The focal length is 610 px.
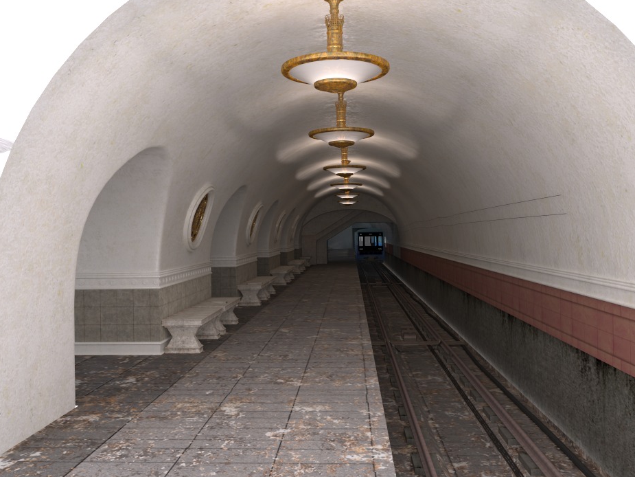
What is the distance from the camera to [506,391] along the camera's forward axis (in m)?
10.3

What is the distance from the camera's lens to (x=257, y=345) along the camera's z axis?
379 inches

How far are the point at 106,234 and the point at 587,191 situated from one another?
650 cm

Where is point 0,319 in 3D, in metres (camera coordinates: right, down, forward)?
(-2.57, 0.65, 4.93)

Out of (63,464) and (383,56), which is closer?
(63,464)

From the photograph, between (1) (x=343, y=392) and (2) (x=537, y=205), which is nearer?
(1) (x=343, y=392)

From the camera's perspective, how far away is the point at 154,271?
898 centimetres

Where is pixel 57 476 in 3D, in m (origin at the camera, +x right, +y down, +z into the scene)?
(-1.90, 1.74, 4.45)

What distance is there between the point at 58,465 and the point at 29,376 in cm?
104

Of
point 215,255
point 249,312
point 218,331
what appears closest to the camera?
point 218,331

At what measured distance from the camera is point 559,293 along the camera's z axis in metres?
8.10

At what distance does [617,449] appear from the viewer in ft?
21.7

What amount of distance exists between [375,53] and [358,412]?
14.3 feet

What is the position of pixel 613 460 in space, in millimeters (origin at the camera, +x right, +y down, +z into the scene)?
(3261, 2448, 6728)

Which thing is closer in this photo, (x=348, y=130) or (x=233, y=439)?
(x=233, y=439)

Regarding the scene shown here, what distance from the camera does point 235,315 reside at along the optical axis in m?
13.2

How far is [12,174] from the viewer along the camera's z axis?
475 cm

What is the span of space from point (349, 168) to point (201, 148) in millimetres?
5425

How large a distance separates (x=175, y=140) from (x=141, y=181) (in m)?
1.07

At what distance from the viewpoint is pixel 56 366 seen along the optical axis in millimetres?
5865

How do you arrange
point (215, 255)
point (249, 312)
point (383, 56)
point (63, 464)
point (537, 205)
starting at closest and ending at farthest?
point (63, 464), point (383, 56), point (537, 205), point (249, 312), point (215, 255)

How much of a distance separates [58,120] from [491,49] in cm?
416

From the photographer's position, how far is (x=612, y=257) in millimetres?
6358
